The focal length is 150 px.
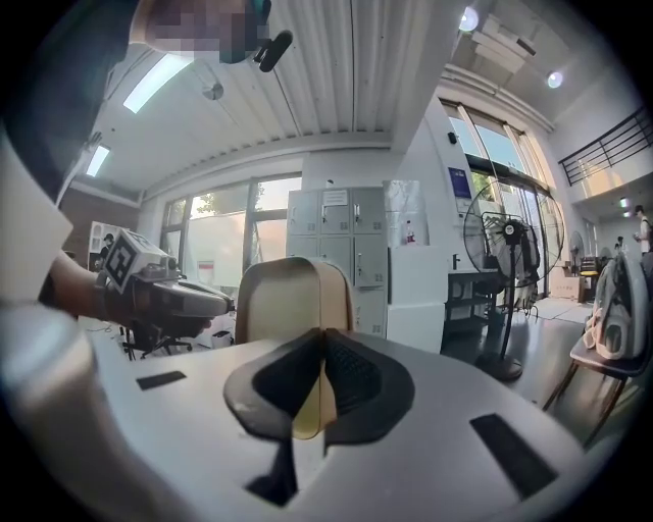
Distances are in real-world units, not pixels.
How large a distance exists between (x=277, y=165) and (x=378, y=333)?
2.480 meters

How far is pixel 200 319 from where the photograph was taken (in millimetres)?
170

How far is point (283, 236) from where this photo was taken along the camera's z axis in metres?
2.193

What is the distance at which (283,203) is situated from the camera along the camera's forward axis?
7.228 ft

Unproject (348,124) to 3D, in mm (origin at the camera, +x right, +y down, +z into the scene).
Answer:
(293, -1707, 1638)

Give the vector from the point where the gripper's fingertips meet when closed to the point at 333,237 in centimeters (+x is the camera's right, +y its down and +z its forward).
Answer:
(7.0, -22.0, 123.4)

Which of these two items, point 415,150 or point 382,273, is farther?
point 415,150

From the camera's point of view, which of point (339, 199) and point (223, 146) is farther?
point (223, 146)

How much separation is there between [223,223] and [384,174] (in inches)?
101.99

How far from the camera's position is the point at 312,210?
4.575 feet

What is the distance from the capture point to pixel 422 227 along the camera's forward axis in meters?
1.279

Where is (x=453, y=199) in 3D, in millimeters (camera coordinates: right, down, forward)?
(1655, -736, 1597)

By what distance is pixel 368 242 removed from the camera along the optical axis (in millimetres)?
1294

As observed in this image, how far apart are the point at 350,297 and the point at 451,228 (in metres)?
2.144

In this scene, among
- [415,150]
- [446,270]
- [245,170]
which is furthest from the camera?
[245,170]

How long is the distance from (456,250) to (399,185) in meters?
1.101

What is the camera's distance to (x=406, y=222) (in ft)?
4.258

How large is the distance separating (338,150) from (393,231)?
4.686 ft

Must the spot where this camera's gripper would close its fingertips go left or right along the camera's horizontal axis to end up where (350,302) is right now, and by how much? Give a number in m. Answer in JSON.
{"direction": "right", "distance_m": 0.028}

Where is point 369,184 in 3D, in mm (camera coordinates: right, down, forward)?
(546, -896, 1777)

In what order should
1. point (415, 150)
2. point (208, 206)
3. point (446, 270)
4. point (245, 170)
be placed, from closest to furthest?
point (446, 270), point (415, 150), point (245, 170), point (208, 206)

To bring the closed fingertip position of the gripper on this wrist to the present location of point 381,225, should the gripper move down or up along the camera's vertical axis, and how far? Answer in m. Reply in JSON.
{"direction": "up", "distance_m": 0.317}

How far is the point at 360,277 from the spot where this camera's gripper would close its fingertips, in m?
1.220

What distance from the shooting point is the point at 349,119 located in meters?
1.550

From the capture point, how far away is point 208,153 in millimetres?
1906

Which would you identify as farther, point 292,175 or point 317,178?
point 292,175

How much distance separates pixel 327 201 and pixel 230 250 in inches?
72.88
